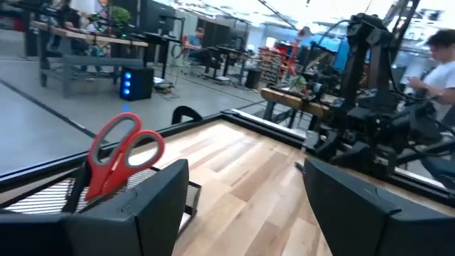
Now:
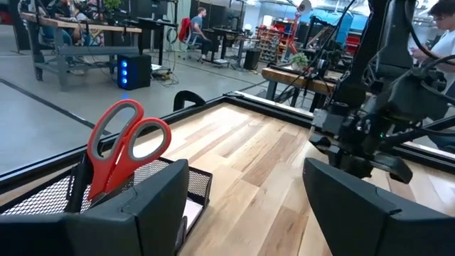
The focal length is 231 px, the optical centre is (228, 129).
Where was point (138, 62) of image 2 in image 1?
[141, 75]
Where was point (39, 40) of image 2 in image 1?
[47, 48]
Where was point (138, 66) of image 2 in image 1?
[141, 78]
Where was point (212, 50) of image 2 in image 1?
[214, 67]
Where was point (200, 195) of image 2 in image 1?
[189, 206]
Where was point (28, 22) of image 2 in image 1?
[39, 30]
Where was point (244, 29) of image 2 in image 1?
[247, 49]
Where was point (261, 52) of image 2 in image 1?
[262, 72]
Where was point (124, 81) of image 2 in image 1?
[126, 92]
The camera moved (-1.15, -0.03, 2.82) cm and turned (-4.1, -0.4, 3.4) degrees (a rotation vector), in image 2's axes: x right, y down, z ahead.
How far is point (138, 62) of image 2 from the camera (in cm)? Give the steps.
In image 1: (141, 75)
Lens distortion: small
Without the rotation = (141, 75) rotated by (4.1, 0.4, -3.4) degrees = (138, 63)
Disparity in y = 63 - 62 = 1 px, too small to triangulate
Depth by eye ≈ 352.6 cm
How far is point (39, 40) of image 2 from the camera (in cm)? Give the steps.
In image 1: (47, 48)
Lens distortion: small
Without the rotation = (47, 48) rotated by (4.1, 0.4, -3.4) degrees = (40, 41)
Disparity in x = 40 - 39 = 1 px, too small to triangulate
Depth by eye ≈ 316.3 cm
